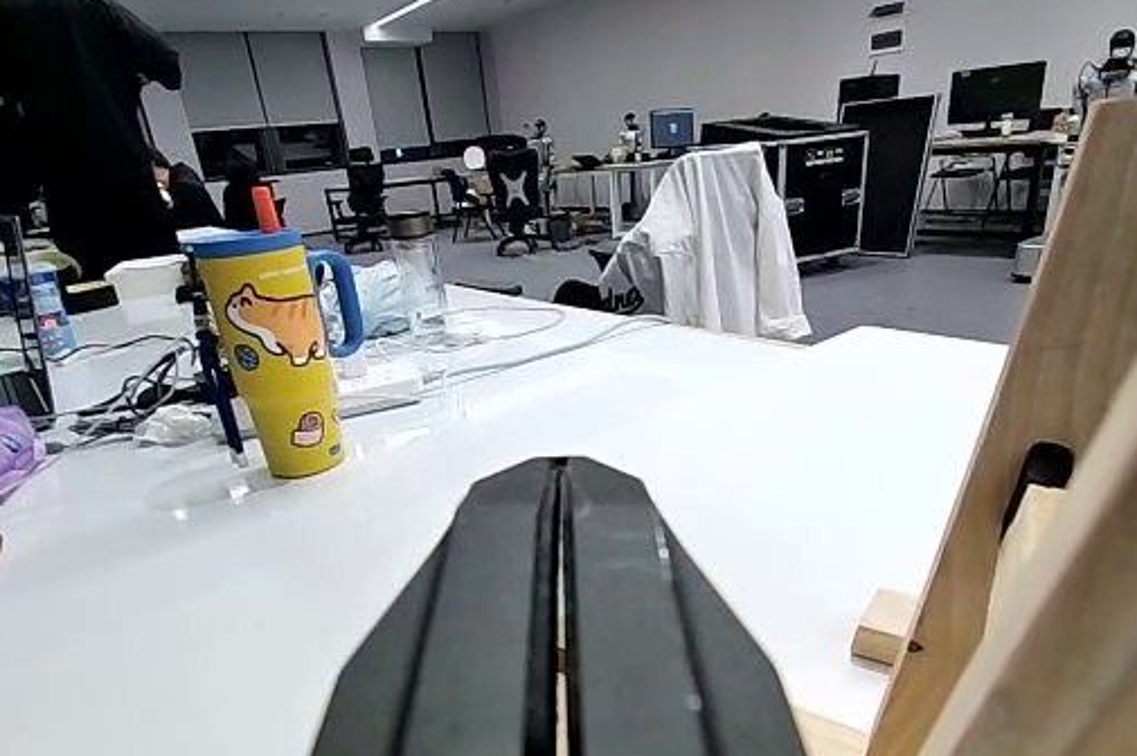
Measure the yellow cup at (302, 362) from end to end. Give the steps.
True size ≈ 20.6 cm
Opposite edges: (263, 235), (335, 465)
Apparent size = √((335 − 263)² + (465 − 235)²) = 241 px
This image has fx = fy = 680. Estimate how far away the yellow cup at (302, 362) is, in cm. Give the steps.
Depth = focal length × true size ÷ apparent size = 680 × 20.6 ÷ 241 = 58.1 cm
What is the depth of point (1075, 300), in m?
0.139
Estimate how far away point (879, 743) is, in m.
0.195
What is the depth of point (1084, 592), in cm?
6.8
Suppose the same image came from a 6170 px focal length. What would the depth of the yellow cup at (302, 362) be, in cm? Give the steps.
Depth = focal length × true size ÷ apparent size = 6170 × 20.6 ÷ 241 = 527.4 cm
